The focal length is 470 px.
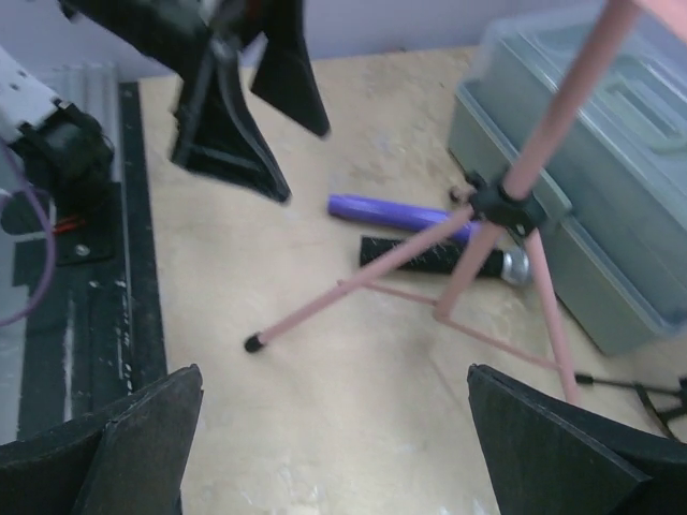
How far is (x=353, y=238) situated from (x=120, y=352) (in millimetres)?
322

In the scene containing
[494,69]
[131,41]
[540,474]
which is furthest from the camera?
[494,69]

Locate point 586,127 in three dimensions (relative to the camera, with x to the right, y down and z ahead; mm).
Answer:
(263, -141, 504)

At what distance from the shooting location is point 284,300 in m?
0.583

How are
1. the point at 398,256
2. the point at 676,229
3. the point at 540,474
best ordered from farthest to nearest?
the point at 676,229 → the point at 398,256 → the point at 540,474

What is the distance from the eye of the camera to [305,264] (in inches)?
24.21

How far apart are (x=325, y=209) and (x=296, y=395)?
10.52 inches

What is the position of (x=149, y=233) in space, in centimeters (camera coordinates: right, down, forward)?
(-25.9, -3.2, 62.0)

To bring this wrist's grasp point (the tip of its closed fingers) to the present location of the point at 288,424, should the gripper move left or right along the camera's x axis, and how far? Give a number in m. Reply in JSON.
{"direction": "left", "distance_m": 0.057}

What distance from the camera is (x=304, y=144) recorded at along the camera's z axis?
735 mm

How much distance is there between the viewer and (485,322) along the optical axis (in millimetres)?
591

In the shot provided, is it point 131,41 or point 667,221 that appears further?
point 667,221

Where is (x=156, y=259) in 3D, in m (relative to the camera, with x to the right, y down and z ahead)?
(-0.242, 0.002, 0.600)

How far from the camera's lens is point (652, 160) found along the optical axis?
1.544ft

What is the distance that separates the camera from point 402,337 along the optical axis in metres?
0.570

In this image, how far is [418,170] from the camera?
2.374ft

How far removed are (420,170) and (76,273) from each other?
19.64 inches

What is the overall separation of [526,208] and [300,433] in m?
0.327

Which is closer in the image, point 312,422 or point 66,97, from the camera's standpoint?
point 312,422

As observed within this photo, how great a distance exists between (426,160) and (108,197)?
1.535 ft

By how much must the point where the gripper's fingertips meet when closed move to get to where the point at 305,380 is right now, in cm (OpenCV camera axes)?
(-4.1, 10.3, 38.5)

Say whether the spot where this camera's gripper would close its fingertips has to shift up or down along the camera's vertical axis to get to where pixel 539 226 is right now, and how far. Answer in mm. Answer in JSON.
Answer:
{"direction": "up", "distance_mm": 61}

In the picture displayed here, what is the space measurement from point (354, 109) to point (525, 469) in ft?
2.446

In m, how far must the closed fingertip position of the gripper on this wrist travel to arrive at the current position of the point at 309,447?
0.385

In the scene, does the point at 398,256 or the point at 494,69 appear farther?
the point at 494,69

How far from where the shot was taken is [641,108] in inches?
20.29

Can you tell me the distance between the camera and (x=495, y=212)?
0.367 metres
